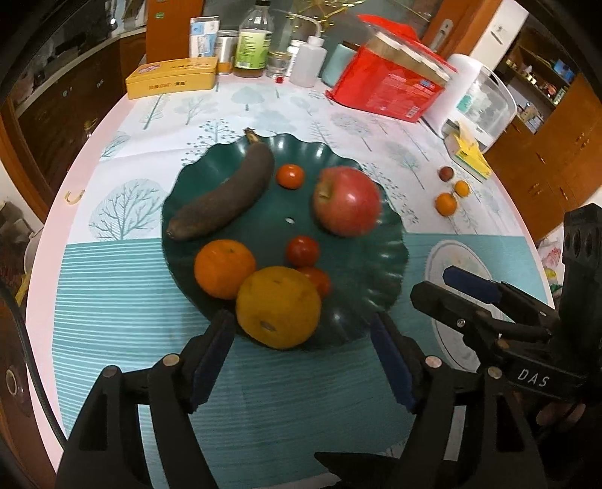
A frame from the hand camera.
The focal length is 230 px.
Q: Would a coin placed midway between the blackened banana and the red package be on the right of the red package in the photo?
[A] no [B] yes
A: A
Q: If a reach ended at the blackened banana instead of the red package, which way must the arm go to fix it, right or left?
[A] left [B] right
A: B
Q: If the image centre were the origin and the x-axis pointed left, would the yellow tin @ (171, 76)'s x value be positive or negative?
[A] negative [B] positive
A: B
